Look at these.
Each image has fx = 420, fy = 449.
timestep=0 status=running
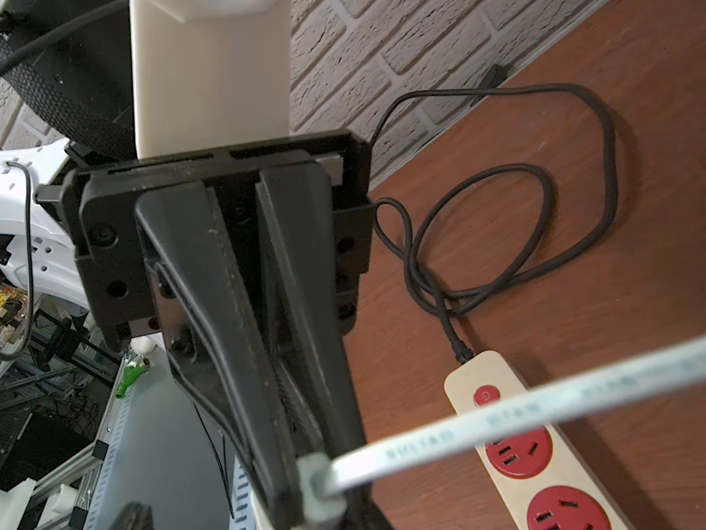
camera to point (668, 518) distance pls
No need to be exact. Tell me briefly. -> 10 inches or so.
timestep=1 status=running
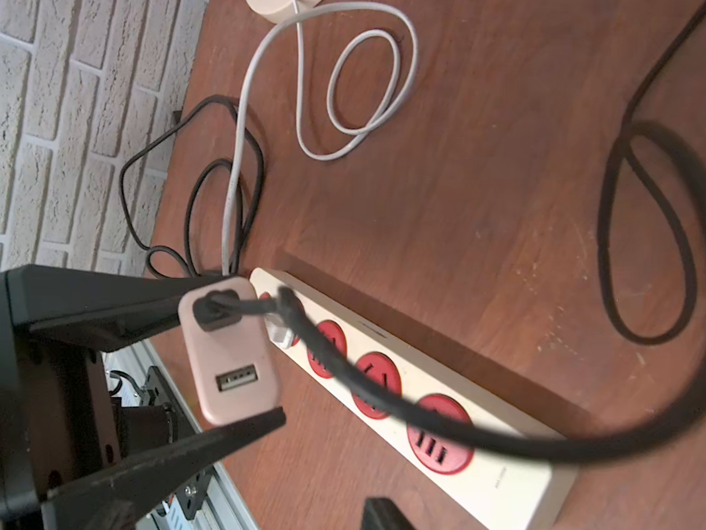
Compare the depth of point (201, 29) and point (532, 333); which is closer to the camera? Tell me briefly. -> Should be point (532, 333).
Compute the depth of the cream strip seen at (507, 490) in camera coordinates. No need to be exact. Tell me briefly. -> That's 8 inches.
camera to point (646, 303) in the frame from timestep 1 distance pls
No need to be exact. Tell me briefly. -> Roughly 8 inches.
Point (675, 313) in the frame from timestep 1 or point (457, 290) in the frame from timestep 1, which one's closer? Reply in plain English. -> Point (675, 313) in the frame from timestep 1, by the look of it.
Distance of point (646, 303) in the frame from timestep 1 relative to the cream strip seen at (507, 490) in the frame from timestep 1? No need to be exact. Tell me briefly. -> Estimated: 4 inches.
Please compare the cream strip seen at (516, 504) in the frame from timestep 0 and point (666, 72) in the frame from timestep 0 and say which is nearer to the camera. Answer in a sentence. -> I'd say the cream strip seen at (516, 504) in the frame from timestep 0.
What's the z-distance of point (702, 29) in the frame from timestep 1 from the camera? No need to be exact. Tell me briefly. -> It's roughly 8 inches from the lens.
